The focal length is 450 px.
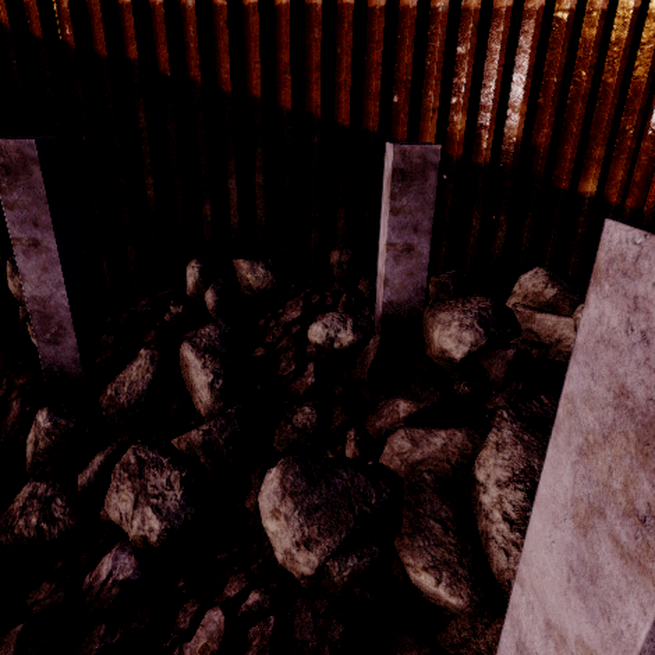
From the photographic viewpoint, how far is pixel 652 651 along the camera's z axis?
133 centimetres

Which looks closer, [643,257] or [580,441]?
[643,257]

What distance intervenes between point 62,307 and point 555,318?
6681 millimetres

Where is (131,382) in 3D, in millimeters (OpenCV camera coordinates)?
(-2792, 756, 6338)

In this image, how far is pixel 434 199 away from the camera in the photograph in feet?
18.6

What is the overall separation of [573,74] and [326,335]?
6101 millimetres

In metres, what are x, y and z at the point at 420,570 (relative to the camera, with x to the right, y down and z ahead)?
(0.78, 2.05, 4.00)

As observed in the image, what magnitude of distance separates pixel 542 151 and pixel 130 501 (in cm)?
819

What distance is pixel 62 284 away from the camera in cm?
607

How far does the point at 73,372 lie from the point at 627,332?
7.16 meters

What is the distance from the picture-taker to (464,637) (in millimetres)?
3703

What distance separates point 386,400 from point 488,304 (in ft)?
5.82

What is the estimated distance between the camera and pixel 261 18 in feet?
22.2

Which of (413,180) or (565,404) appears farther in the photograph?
(413,180)

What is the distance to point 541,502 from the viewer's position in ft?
6.07

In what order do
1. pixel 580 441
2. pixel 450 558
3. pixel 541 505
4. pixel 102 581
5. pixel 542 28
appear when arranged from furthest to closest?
1. pixel 542 28
2. pixel 102 581
3. pixel 450 558
4. pixel 541 505
5. pixel 580 441

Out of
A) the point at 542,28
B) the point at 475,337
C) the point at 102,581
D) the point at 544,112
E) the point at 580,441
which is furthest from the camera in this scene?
the point at 544,112

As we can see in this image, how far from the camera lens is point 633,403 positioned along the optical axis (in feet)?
4.29

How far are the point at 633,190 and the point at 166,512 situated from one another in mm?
8868

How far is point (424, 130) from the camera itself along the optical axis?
24.9 feet

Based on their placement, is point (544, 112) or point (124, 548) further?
point (544, 112)

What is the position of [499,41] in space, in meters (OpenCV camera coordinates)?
(2.78, -4.66, 6.96)

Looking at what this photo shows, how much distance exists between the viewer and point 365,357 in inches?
255
